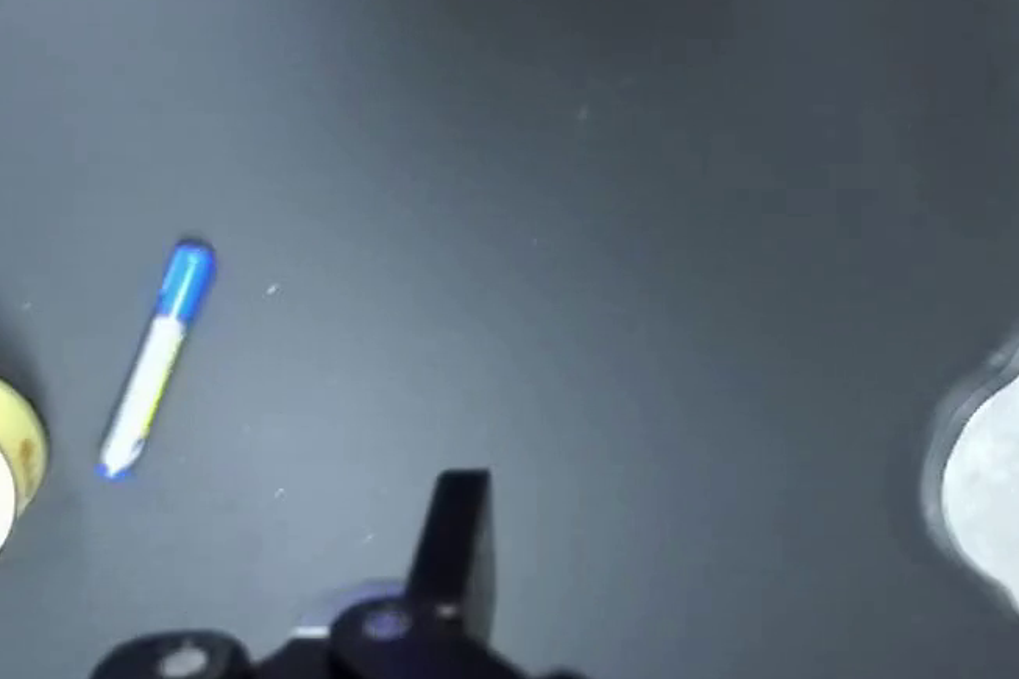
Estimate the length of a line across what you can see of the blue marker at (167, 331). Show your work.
Actual size: about 13.0 cm
Edges: (114, 478), (199, 244)
Size in pixels = sqrt((199 - 114)^2 + (478 - 244)^2) = 249 px
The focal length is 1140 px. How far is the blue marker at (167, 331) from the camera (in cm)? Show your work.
Depth = focal length * actual size / size in pixels = 1140 * 13.0 / 249 = 59.5 cm
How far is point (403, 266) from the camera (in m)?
0.621
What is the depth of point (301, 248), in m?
0.607
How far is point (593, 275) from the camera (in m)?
0.646
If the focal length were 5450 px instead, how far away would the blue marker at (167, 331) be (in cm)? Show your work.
Depth = focal length * actual size / size in pixels = 5450 * 13.0 / 249 = 284.5 cm
